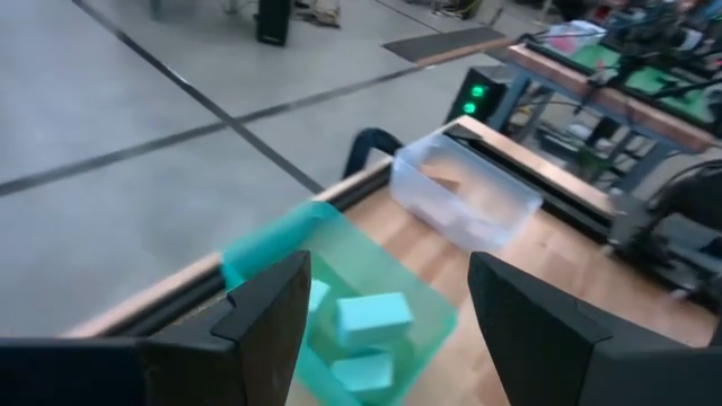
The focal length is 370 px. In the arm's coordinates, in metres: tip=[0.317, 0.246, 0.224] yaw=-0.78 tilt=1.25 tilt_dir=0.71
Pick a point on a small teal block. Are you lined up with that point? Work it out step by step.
Small teal block: at (375, 319)
Where the gripper would land if lowered straight down: below the picture
Offset right in the picture ≈ 0.042 m
Offset up in the picture ≈ 0.100 m
Picture right, in the arm's axes = (cos(yaw), sin(yaw)) = (cos(-0.78), sin(-0.78)) = (0.711, -0.703)
Picture up, in the arm's axes = (-sin(yaw), cos(yaw)) = (0.703, 0.711)
Move = offset right × picture right + offset up × picture up = 0.042 × (0.711, -0.703) + 0.100 × (0.703, 0.711) = (0.100, 0.042) m
Target = tip + move = (0.317, 0.246) + (0.100, 0.042) = (0.417, 0.288) m
Length of the move = √(0.100² + 0.042²) = 0.108 m
Lined up (within 0.02 m)? 0.108 ≥ 0.02, so no
